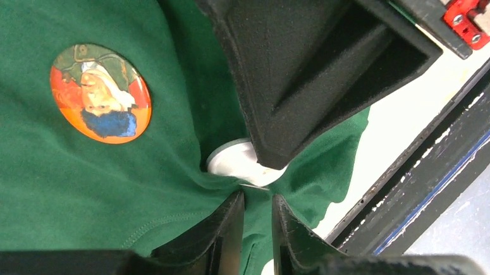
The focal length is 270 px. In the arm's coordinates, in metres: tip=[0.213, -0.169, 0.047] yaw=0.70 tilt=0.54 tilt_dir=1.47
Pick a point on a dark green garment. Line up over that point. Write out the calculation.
Dark green garment: at (95, 195)
Going straight down, the gripper lands at: (253, 191)
Error right in the image ≈ -0.081 m
Error up in the image ≈ 0.002 m
Image right, in the arm's axes = (cos(yaw), sin(yaw)) = (cos(0.70), sin(0.70)) = (0.765, 0.644)
Image up, in the arm's axes = (-sin(yaw), cos(yaw)) = (-0.644, 0.765)
Move = error right × image right + error up × image up = -0.081 × (0.765, 0.644) + 0.002 × (-0.644, 0.765) = (-0.063, -0.051) m
Target = tip + move = (0.213, -0.169) + (-0.063, -0.051) = (0.150, -0.220) m
Distance to move = √((-0.063)² + (-0.051)²) = 0.081 m
Already lined up (within 0.02 m)? 0.081 ≥ 0.02, so no
